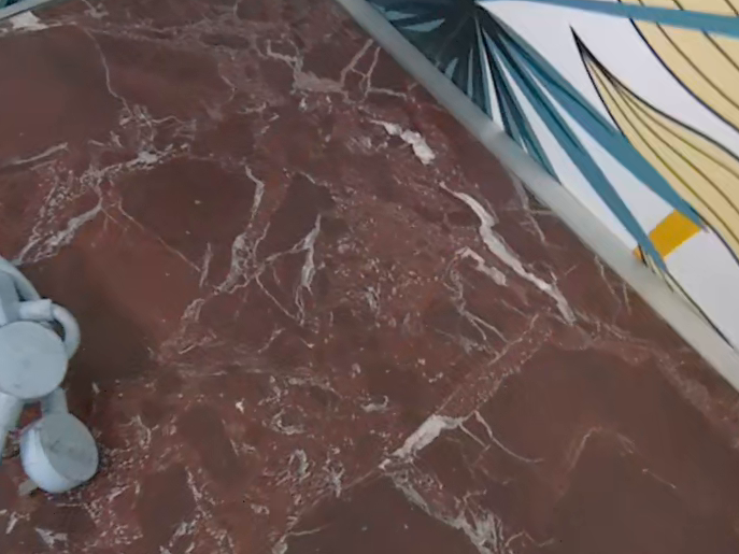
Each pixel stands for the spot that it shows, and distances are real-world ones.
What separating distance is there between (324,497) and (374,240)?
0.167m

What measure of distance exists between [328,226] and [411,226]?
2.10 inches

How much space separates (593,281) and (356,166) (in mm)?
176

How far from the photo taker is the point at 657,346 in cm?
41.6

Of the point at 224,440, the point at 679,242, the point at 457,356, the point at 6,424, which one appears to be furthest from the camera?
the point at 679,242

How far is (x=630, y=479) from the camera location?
0.366 meters

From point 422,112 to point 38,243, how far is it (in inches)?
10.64

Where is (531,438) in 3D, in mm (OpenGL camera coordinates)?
(90, -83, -383)

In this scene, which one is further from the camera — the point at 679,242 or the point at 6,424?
the point at 679,242

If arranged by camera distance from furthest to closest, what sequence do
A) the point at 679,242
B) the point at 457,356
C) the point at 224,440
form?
the point at 679,242, the point at 457,356, the point at 224,440

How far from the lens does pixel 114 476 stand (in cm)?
38.2

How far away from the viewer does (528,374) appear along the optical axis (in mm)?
408

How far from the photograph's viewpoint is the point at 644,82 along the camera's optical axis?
428mm

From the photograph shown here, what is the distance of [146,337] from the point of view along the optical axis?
0.435 m

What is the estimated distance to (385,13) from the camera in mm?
644

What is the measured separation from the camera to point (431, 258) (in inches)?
18.20

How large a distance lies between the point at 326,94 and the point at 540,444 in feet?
0.979

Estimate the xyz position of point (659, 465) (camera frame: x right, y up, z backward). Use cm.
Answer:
(15.7, -9.5, -37.0)

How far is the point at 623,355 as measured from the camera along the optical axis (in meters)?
0.413

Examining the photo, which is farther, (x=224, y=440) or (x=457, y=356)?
(x=457, y=356)

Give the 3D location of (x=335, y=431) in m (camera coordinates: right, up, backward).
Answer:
(-0.018, -0.080, -0.391)

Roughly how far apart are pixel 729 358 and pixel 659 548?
133 millimetres
